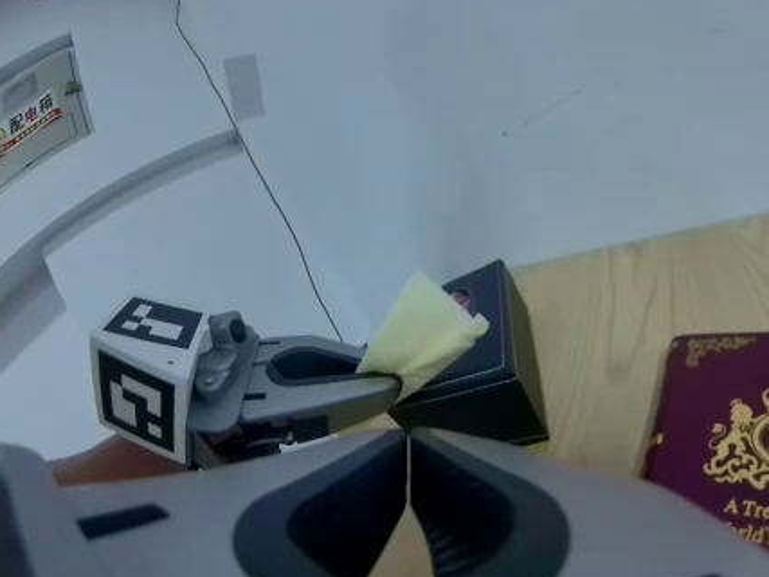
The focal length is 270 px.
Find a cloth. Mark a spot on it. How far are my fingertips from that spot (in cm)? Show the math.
Where the fingertips would meet: at (390, 421), depth ≈ 10.7 cm
Cloth: at (425, 334), depth ≈ 17.6 cm
Ahead = object depth - fingertip depth = 17.6 - 10.7 = 6.9 cm
Right of the fingertips ≈ 1.9 cm
Down from the fingertips ≈ -2.6 cm
Distance = sqrt(ahead^2 + right^2 + down^2) = sqrt(6.9^2 + 1.9^2 + (-2.6)^2) = 7.6 cm
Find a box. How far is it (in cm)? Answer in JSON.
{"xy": [479, 361], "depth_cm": 20.7}
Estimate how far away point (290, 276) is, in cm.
79.1
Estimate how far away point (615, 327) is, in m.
0.257
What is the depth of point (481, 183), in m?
0.462
